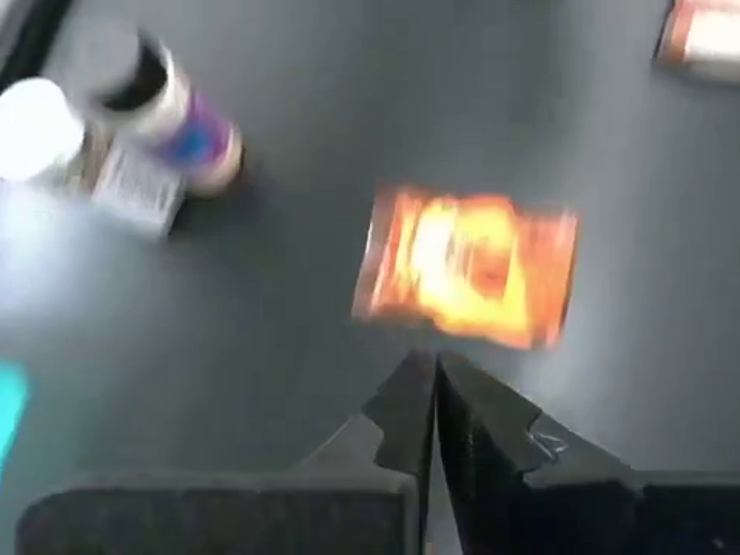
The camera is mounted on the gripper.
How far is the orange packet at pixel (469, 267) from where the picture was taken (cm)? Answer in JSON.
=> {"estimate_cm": 28.1}
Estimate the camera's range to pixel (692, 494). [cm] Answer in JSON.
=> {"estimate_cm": 3.4}
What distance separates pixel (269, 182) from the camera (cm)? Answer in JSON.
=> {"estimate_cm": 32.7}
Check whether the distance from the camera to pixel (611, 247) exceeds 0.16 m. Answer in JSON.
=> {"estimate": true}
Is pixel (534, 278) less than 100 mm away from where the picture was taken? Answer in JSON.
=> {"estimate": false}
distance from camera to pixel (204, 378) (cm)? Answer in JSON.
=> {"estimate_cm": 30.6}
